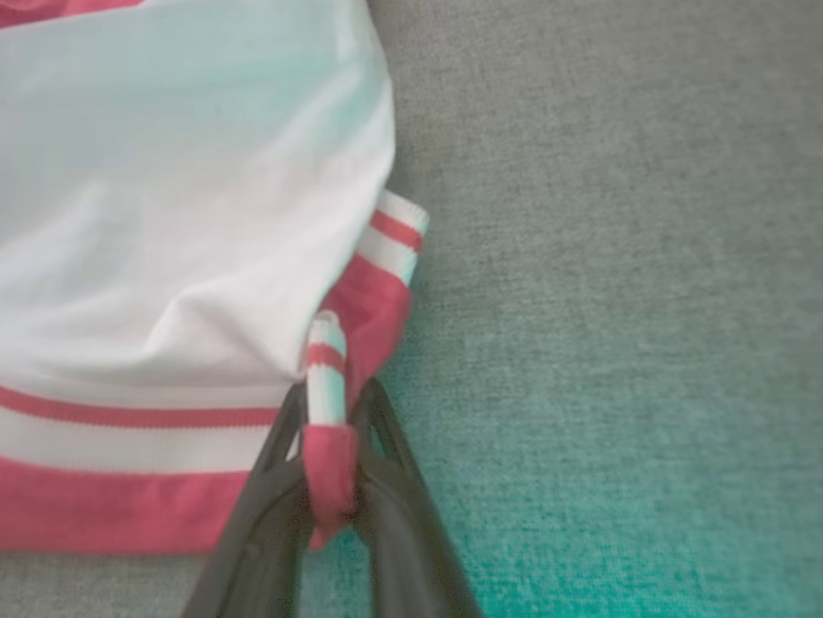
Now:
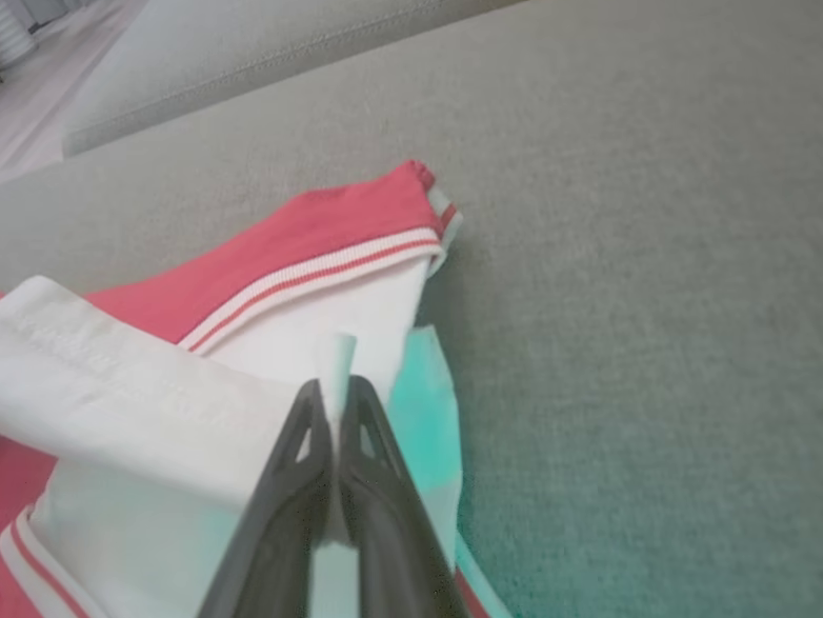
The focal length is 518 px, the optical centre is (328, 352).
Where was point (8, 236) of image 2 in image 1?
out of view
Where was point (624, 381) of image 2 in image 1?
[687, 337]
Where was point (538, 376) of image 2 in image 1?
[559, 328]
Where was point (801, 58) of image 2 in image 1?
out of view
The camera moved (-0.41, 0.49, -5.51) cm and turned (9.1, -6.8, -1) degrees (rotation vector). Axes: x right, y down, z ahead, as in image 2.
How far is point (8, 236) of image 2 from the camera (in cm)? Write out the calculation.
In image 1: out of view, so can't triangulate
Depth by eye ≈ 34.3 cm
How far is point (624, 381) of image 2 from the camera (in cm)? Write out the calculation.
In image 1: (687, 337)
Lens distortion: small
Corrected for the turn = (687, 337) rotated by (-9.1, 6.8, 1) degrees = (790, 430)
Parallax in x = 790 − 624 = 166 px
Pixels from centre = 790 − 328 = 462 px
Depth = (focal length × move right − pixels from centre × move ahead) / parallax = (518 × (-0.41) − 462 × (-5.51)) / 166 = (-212.38 − (-2545.62)) / 166 = 2333.24 / 166 = 14.1 cm
